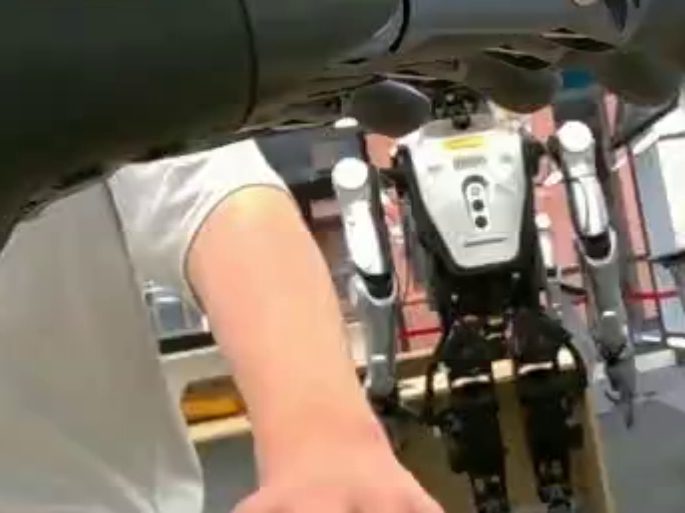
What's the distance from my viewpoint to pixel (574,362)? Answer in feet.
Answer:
About 5.7 ft.
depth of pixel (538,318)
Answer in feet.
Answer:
5.8 ft or so.
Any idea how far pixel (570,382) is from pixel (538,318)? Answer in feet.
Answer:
approx 0.5 ft
